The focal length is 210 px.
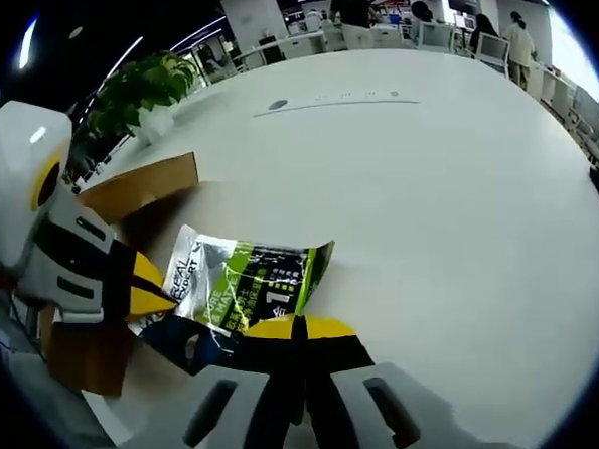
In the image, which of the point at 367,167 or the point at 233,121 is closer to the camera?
the point at 367,167

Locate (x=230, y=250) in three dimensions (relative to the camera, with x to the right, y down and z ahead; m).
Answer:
(-0.057, 0.021, 0.168)

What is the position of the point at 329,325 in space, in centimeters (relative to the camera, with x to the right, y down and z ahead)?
(1.4, 4.6, 8.8)

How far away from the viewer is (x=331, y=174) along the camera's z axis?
0.199 meters

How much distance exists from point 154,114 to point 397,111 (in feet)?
2.111

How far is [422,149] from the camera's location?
18.8 centimetres

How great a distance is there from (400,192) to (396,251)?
0.057m

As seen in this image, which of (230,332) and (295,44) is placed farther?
(295,44)

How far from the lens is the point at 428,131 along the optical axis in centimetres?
20.4

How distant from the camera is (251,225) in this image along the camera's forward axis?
18.9 cm

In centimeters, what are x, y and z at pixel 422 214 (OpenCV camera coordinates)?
(9.6, -0.7, 14.7)

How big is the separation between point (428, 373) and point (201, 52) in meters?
6.443

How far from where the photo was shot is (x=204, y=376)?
2.07 inches

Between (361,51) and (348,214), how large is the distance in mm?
756

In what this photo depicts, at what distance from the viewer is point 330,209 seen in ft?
0.572

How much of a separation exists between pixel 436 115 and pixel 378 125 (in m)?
0.097

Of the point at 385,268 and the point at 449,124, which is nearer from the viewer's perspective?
the point at 385,268

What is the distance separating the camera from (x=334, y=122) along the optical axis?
10.21 inches

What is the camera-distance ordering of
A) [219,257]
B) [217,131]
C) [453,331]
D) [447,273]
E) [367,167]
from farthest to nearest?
[217,131]
[367,167]
[219,257]
[447,273]
[453,331]

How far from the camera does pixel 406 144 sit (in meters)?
0.199

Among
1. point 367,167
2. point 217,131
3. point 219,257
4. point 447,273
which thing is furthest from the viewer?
point 217,131

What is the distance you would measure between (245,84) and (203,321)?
28.21 inches

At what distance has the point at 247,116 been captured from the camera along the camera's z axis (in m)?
0.363
